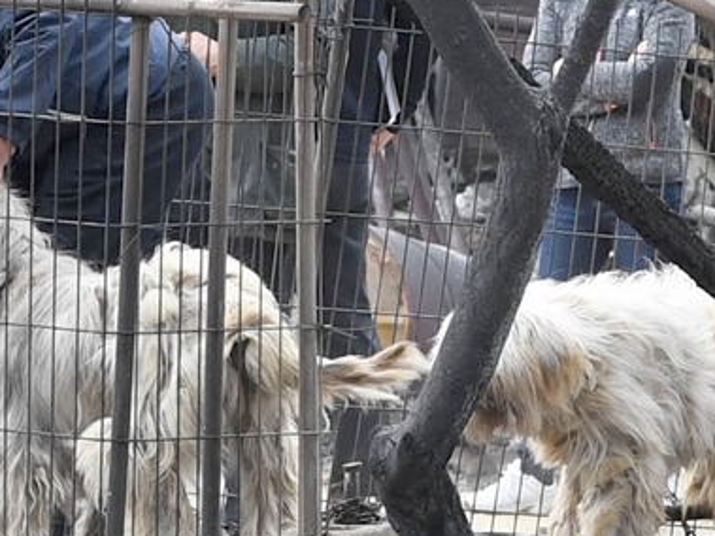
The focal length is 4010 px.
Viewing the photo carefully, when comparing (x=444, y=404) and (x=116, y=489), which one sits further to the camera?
(x=116, y=489)

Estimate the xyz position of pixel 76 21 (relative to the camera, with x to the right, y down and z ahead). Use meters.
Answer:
(-0.85, -0.75, 12.17)

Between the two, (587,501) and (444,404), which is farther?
(587,501)

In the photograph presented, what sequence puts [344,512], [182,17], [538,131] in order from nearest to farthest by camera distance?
[538,131]
[182,17]
[344,512]

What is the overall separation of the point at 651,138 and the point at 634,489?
1753 millimetres

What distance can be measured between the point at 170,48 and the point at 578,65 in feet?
12.3

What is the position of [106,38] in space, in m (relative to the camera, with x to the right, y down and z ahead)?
(-0.78, -0.71, 12.40)

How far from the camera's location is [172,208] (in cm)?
1429

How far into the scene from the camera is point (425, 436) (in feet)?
25.3

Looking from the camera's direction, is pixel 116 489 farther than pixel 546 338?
No

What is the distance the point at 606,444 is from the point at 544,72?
5.29 feet

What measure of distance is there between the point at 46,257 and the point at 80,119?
5.65ft

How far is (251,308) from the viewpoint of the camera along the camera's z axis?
1215 cm

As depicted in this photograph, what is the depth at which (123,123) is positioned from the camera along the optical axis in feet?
36.6

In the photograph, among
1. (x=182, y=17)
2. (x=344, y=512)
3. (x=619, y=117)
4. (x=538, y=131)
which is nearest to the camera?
(x=538, y=131)

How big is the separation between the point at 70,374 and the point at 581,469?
227cm

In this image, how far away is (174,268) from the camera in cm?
1240

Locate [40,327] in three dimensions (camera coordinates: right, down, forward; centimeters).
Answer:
(-96, 18, 1215)

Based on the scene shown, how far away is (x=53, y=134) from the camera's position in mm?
12430

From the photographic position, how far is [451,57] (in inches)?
292

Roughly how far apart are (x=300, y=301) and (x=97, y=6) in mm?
1109

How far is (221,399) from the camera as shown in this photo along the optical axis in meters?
11.3

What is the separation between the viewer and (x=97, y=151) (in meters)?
12.9
